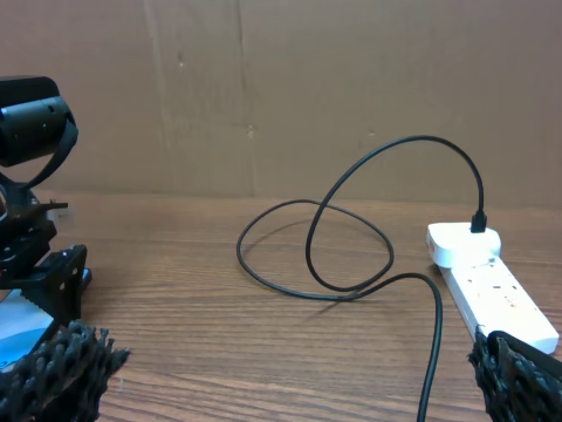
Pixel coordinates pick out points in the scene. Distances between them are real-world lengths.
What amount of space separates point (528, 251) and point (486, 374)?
1.473ft

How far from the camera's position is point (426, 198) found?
597mm

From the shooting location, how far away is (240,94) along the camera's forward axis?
59.2cm

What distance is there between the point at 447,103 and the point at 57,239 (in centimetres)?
59.0

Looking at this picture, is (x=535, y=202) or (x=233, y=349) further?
(x=535, y=202)

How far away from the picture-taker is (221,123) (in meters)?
0.62

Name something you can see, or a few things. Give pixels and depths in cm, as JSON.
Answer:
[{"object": "cardboard wall", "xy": [396, 70], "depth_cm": 52.9}, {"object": "socket strip", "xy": [489, 287], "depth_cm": 35.8}]

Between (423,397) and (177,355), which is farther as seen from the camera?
(177,355)

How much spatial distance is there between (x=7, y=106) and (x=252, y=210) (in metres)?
0.36

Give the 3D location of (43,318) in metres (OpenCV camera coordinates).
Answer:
(-0.234, 0.106, 0.384)

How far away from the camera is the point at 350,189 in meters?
0.62

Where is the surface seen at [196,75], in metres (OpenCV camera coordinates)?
(-0.131, -0.210, 0.595)

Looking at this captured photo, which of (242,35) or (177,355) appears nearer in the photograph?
(177,355)

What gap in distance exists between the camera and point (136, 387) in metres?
0.31

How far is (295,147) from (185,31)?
23.8 cm

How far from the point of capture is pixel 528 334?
0.30 m

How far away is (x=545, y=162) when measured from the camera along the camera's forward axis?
1.757 feet

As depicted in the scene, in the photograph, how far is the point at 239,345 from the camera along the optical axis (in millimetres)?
348
